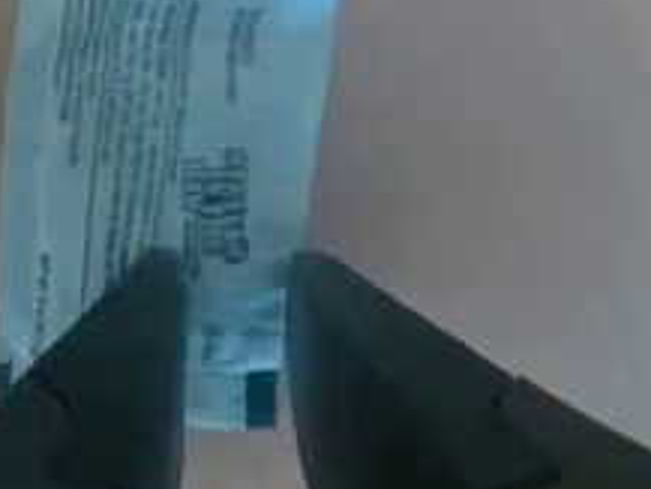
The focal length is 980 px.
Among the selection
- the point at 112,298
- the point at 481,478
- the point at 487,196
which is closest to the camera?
the point at 481,478

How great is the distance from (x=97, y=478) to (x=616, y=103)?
72mm

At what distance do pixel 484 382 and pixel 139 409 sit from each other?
2.6cm

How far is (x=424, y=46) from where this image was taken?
0.341 feet

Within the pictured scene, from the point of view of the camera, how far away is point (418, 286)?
4.40 inches

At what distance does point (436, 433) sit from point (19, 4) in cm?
5.8

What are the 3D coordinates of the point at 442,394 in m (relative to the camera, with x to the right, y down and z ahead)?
(0.008, 0.011, 0.076)

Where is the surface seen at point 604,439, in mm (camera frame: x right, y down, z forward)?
(18, 13, 71)

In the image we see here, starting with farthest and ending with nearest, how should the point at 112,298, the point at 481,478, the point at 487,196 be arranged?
the point at 487,196 > the point at 112,298 > the point at 481,478

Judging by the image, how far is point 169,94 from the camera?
100 millimetres

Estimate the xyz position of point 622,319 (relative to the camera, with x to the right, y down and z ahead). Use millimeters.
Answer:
(32, 8, 117)

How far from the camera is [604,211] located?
0.113 meters

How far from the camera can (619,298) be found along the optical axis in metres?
0.117

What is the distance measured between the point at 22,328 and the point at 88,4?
0.036 m

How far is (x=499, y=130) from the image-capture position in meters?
0.108

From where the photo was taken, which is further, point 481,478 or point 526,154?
point 526,154

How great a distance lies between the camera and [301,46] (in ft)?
0.332

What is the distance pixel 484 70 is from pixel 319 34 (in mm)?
18

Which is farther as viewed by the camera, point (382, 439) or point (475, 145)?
point (475, 145)

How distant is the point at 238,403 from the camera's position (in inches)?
4.32

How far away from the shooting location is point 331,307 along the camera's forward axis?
91mm

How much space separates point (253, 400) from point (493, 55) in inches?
1.77
